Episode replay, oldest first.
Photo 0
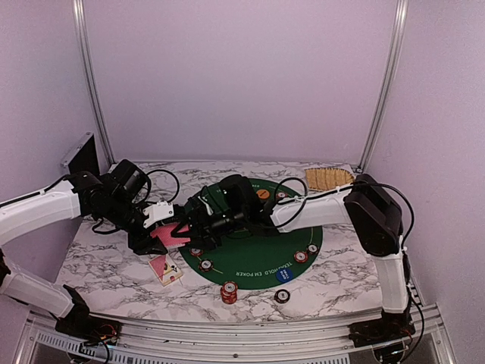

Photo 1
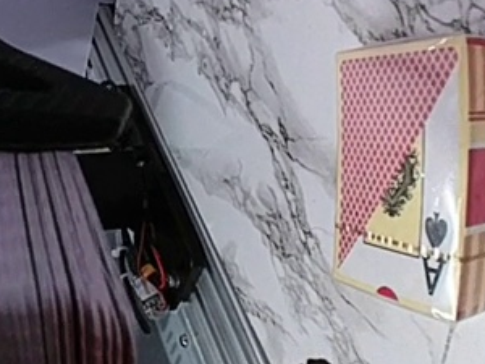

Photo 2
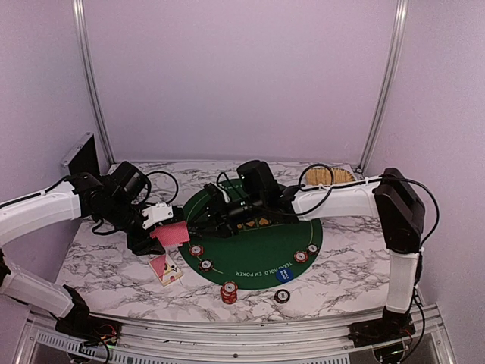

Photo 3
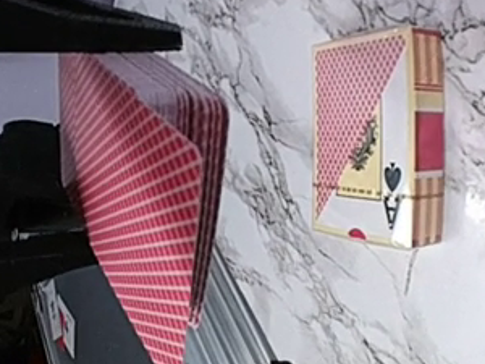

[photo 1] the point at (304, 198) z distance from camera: 27 centimetres
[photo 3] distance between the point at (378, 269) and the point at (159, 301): 16 centimetres
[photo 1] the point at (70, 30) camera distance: 56 centimetres
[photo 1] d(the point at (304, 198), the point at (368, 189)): 7 centimetres
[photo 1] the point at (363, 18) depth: 22 centimetres
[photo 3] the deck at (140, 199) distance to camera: 13 centimetres
